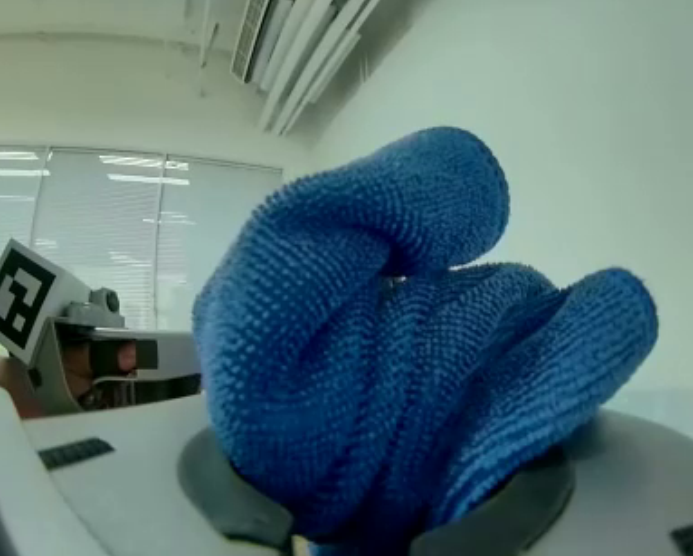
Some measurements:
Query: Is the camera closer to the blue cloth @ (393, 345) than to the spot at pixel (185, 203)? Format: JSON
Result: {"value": true}
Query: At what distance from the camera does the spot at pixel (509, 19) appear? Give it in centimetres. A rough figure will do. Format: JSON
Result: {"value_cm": 67}
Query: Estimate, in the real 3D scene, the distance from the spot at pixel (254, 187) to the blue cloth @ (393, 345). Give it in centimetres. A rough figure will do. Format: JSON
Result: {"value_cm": 265}
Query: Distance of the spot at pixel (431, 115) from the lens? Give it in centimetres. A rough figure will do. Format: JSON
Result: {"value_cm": 114}
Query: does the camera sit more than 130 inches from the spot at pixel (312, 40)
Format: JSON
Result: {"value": false}
